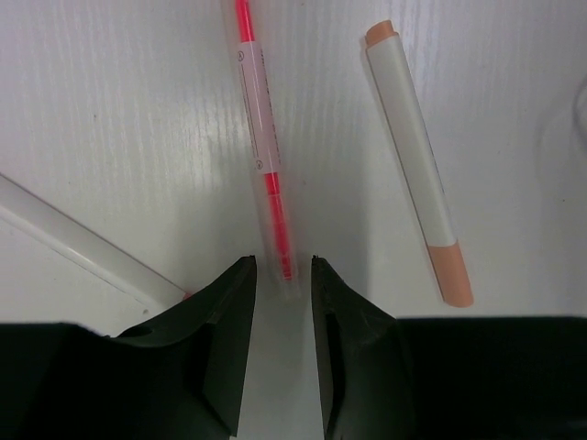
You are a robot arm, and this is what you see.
What distance is the spot at 18,318 from the camera at? A rough figure will do. Tell me briefly.
Answer: The camera is 14 centimeters from the spot at 18,318.
Please tell me the depth of the spot at 350,82 as seen from the camera. A rough figure will do. Tell me briefly.
Answer: Around 14 centimeters.
Report the depth value at the spot at 164,183. A rough figure will do. Tell me briefly.
Answer: It's 14 centimeters away.
